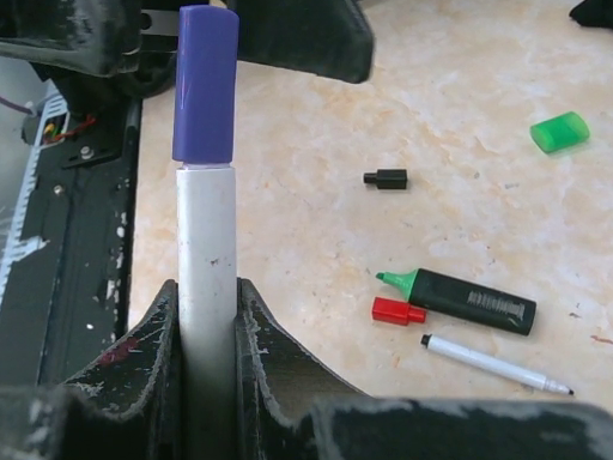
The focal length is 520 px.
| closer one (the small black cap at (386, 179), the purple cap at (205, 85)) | the purple cap |
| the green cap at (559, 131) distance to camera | 42.0 cm |
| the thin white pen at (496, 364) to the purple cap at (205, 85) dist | 28.9 cm |
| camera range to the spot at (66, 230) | 46.7 cm |
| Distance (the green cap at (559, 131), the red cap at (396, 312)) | 19.3 cm |
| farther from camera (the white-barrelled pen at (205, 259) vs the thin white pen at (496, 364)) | the thin white pen |
